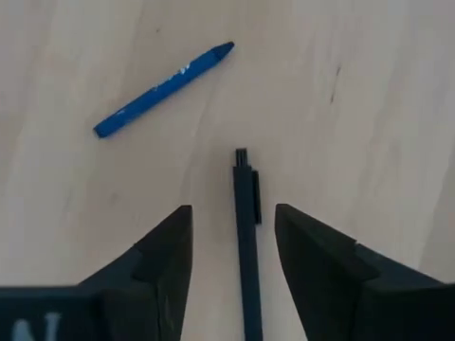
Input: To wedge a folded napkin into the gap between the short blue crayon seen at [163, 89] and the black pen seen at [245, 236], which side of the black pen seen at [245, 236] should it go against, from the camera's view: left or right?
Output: Left.
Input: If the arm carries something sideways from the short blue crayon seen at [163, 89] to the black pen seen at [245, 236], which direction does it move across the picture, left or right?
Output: Right.
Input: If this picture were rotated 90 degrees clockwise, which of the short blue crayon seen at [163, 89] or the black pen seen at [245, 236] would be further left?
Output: The black pen.
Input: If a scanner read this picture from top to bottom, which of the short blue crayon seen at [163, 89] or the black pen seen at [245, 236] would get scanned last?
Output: The black pen.
